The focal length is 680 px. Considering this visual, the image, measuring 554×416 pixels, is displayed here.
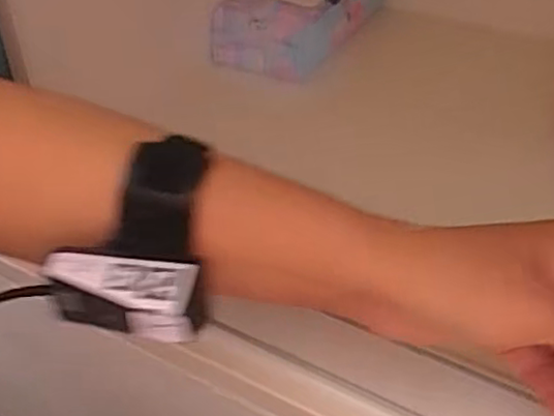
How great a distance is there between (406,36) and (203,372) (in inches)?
18.84

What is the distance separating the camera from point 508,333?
0.943ft

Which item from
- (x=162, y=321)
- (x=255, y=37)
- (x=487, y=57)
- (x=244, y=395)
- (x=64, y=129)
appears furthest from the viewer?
(x=487, y=57)

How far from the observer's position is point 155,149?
1.036 ft

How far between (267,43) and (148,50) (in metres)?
0.41

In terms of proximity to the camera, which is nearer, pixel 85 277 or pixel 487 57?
pixel 85 277

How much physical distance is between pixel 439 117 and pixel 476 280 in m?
0.43

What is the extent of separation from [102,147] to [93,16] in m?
0.69

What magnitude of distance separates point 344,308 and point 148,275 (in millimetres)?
91

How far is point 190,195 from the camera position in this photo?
29.8cm

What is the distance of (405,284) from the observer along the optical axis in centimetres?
29.1

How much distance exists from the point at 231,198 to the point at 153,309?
6.1cm

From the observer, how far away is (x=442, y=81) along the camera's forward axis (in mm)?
704

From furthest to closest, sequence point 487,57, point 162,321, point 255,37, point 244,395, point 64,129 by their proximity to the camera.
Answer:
point 487,57, point 255,37, point 244,395, point 64,129, point 162,321

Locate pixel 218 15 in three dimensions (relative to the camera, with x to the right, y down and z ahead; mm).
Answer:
(-55, -181, 648)

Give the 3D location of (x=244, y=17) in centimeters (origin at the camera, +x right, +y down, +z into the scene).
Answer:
(-3.0, -17.3, 62.7)

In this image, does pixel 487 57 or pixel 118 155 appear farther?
pixel 487 57

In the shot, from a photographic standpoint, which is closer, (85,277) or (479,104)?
(85,277)

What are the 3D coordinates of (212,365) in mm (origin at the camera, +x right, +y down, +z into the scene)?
(-37, 90, 387)

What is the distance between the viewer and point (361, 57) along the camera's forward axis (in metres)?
0.74

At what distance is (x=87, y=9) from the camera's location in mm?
929

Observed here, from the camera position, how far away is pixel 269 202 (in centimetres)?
30.5

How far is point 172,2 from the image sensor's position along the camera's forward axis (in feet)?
3.03
